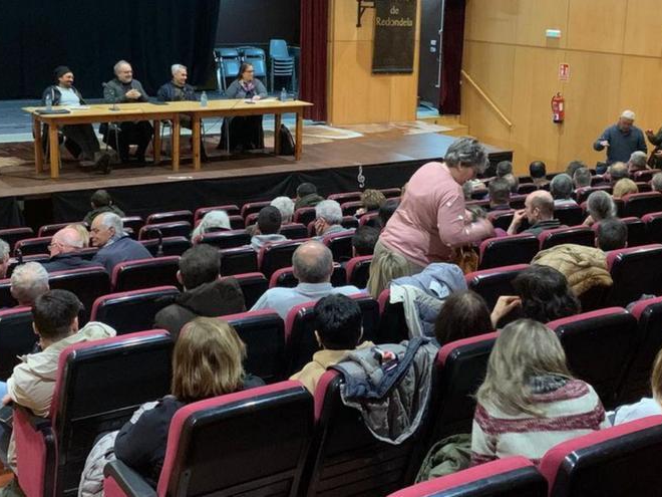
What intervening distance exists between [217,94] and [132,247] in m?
10.6

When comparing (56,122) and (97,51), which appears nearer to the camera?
(56,122)

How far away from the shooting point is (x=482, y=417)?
249cm

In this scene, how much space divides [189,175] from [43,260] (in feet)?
13.3

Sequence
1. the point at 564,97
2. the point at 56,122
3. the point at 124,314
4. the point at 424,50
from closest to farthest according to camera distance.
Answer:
1. the point at 124,314
2. the point at 56,122
3. the point at 564,97
4. the point at 424,50

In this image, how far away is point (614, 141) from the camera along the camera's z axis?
9949mm

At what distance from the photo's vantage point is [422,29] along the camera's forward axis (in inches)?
625

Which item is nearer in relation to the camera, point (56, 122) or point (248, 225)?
point (248, 225)

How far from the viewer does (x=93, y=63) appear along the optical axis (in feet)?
48.6

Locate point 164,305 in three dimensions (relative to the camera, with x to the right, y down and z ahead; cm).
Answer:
(-71, 25, 396)

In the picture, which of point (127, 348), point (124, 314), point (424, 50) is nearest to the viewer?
point (127, 348)

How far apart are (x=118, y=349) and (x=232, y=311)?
83cm

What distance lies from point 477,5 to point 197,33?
4.66m

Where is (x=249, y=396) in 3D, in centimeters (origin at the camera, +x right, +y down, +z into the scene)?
(-22, 40, 251)

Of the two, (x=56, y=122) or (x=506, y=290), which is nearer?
(x=506, y=290)

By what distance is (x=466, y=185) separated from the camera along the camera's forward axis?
26.0ft

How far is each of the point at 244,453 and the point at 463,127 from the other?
1263 cm

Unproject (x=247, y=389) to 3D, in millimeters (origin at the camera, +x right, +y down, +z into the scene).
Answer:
(-260, 437, 2861)

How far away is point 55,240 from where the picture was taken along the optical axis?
17.1ft

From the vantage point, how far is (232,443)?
253cm

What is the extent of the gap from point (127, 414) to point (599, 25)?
10.6 meters

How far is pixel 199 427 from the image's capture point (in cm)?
242

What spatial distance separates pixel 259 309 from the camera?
386cm
